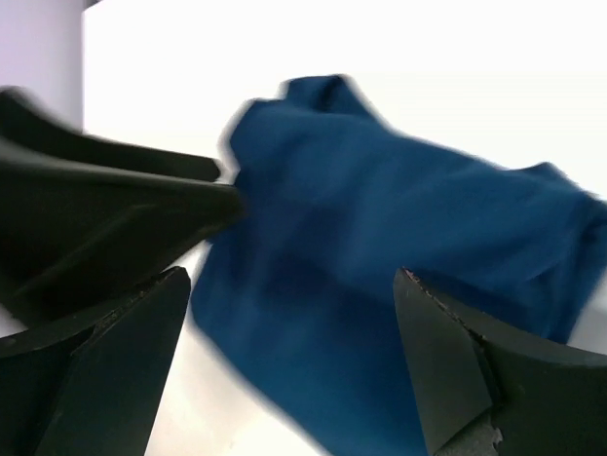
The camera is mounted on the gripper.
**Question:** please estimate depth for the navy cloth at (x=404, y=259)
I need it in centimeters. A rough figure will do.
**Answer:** 18 cm or so.

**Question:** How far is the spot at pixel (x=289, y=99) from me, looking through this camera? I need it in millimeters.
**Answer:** Somewhere near 247 mm.

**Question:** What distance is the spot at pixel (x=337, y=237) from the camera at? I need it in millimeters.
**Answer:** It's about 206 mm away.

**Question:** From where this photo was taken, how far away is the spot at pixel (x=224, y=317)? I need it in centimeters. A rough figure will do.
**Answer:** Estimated at 28 cm.

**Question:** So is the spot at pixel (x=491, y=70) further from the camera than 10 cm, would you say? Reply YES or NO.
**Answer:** YES

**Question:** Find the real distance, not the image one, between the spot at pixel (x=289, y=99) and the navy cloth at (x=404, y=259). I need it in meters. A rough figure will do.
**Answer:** Somewhere around 0.13 m.

